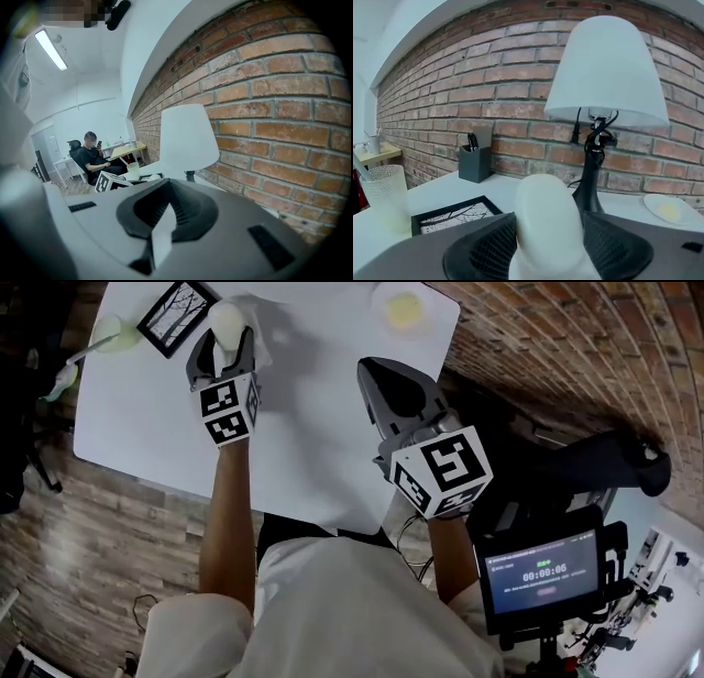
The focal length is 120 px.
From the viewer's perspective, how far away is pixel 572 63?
0.146 metres

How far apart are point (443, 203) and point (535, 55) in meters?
0.455

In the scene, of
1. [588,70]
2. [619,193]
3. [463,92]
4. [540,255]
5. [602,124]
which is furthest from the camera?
[463,92]

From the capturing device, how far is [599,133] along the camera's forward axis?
0.192m

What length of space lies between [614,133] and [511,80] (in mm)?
342

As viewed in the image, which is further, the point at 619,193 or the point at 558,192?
the point at 619,193

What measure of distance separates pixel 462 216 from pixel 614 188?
383mm

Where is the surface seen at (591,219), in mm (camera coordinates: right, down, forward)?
(43, 57, 68)

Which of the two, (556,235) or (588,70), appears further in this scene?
(588,70)

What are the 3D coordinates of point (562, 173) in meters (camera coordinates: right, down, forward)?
(0.096, 0.096, 0.335)

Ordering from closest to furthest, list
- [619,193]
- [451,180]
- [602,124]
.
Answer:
[602,124], [619,193], [451,180]

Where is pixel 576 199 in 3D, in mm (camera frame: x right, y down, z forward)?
(94, 118, 213)

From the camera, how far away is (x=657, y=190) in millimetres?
228

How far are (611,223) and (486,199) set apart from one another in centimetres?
24.5

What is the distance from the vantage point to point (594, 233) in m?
0.061

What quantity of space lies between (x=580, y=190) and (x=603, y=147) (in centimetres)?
9.4

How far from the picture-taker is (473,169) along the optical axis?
0.340 metres

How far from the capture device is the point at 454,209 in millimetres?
199

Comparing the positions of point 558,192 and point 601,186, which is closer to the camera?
point 558,192

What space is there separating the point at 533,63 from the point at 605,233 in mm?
417

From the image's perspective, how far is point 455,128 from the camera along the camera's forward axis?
1.528ft

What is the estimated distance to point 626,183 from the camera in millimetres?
268

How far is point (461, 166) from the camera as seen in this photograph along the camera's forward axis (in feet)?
1.154
